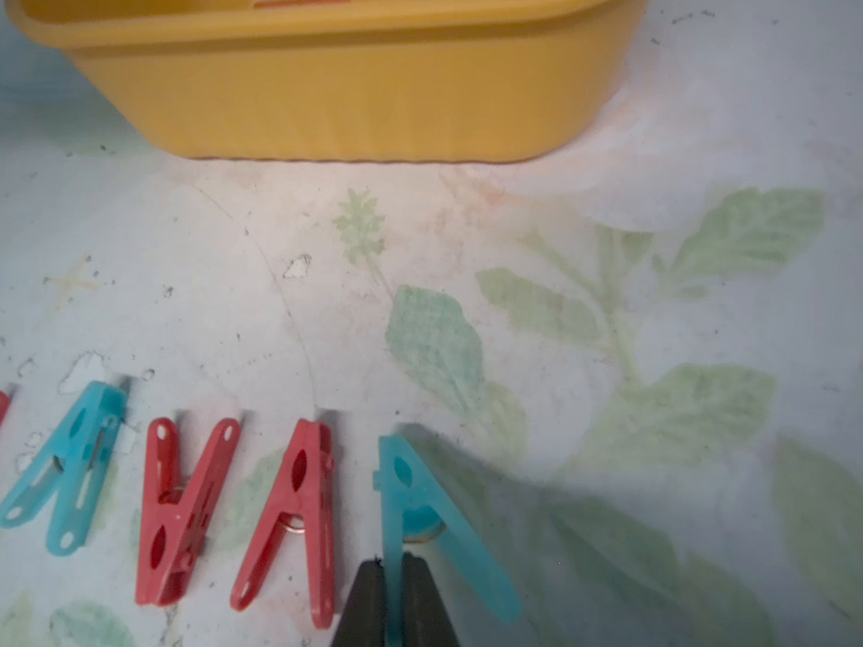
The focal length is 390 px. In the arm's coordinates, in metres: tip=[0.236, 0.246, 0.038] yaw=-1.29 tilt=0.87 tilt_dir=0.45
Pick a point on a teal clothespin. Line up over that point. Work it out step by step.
Teal clothespin: at (69, 467)
Going straight down, the gripper lands at: (386, 575)
Gap right in the image ≈ -0.119 m
Gap up in the image ≈ 0.027 m
Image right, in the arm's axes = (cos(yaw), sin(yaw)) = (cos(-1.29), sin(-1.29)) = (0.277, -0.961)
Image up, in the arm's axes = (-sin(yaw), cos(yaw)) = (0.961, 0.277)
Move = gap right · image right + gap up · image up = -0.119 · (0.277, -0.961) + 0.027 · (0.961, 0.277) = (-0.007, 0.122) m
Target = tip + move = (0.236, 0.246) + (-0.007, 0.122) = (0.229, 0.368) m
Distance to move = √((-0.007)² + 0.122²) = 0.122 m
Lined up to begin with (within 0.02 m)? 0.122 ≥ 0.02, so no
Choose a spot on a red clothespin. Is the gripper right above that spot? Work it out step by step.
Red clothespin: at (302, 484)
Going straight down, the gripper lands at: (386, 575)
Gap right in the image ≈ -0.033 m
Gap up in the image ≈ 0.022 m
Image right, in the arm's axes = (cos(yaw), sin(yaw)) = (cos(-1.29), sin(-1.29)) = (0.277, -0.961)
Image up, in the arm's axes = (-sin(yaw), cos(yaw)) = (0.961, 0.277)
Move = gap right · image right + gap up · image up = -0.033 · (0.277, -0.961) + 0.022 · (0.961, 0.277) = (0.012, 0.038) m
Target = tip + move = (0.236, 0.246) + (0.012, 0.038) = (0.248, 0.284) m
Distance to move = √(0.012² + 0.038²) = 0.040 m
Lined up (within 0.02 m)? 0.040 ≥ 0.02, so no
